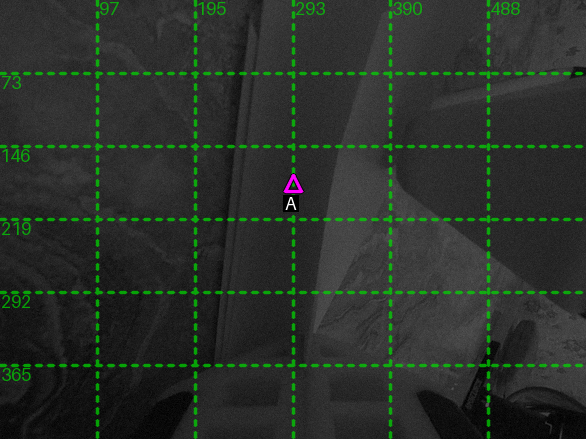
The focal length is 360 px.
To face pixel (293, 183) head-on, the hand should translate 0.2 centimeters left and 4.4 centimeters up.
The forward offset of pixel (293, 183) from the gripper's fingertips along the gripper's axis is 0.7 centimeters.
